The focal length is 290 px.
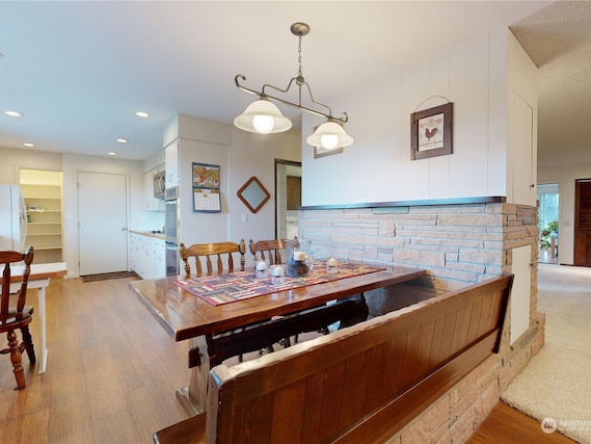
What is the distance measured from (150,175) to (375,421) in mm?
5860

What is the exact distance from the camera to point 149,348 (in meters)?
2.43

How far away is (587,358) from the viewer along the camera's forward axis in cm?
237

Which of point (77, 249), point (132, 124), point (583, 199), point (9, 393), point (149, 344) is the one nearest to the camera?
point (9, 393)

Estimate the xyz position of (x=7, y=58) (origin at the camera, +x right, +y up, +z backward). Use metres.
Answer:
(-2.24, 1.27, -2.15)

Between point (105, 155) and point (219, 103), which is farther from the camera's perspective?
point (105, 155)

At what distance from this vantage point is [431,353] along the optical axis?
1.25m

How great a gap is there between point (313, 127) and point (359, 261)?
1.56 meters

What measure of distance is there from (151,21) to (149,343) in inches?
98.8

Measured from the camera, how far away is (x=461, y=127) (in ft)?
6.92

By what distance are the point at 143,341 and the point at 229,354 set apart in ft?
4.68

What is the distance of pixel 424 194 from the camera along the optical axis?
7.55 ft

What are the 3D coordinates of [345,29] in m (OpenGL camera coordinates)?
(0.33, 1.27, -1.91)

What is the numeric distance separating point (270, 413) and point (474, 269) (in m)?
1.83

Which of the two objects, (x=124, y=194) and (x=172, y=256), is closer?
(x=172, y=256)

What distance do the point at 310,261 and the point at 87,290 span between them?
4.12 meters

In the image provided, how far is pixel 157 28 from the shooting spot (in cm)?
185

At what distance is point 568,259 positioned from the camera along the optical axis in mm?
6734

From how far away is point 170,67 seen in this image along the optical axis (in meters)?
2.33

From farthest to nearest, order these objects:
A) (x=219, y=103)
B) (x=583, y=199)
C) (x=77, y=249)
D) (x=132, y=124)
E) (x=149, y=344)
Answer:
(x=583, y=199) > (x=77, y=249) > (x=132, y=124) > (x=219, y=103) > (x=149, y=344)

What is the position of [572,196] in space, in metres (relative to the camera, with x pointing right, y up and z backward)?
(6.23, 0.59, -6.69)

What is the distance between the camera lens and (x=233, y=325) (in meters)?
1.14

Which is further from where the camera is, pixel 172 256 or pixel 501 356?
pixel 172 256
